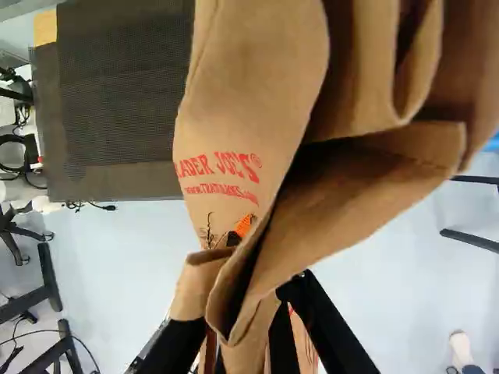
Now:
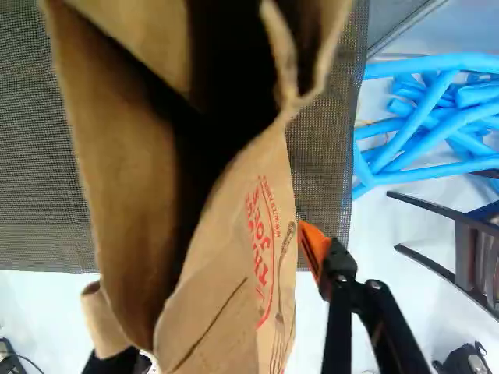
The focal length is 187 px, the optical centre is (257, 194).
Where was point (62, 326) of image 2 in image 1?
[119, 307]
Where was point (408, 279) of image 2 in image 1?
[458, 267]
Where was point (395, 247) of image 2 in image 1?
[441, 231]
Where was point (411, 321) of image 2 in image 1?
[465, 317]
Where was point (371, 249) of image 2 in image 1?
[415, 234]
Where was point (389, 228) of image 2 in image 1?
[432, 211]
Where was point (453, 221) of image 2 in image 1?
out of view
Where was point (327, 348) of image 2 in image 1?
on the gripper
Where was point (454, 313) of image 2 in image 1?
out of view
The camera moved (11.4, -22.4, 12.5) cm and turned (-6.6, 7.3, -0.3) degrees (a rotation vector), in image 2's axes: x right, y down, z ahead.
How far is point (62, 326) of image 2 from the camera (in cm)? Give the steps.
Same point in image 1: (119, 307)
Lens distortion: too large to triangulate
Depth ≈ 125.8 cm
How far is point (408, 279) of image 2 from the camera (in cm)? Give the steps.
Same point in image 1: (458, 267)
Lens distortion: too large to triangulate
Depth ≈ 116.6 cm
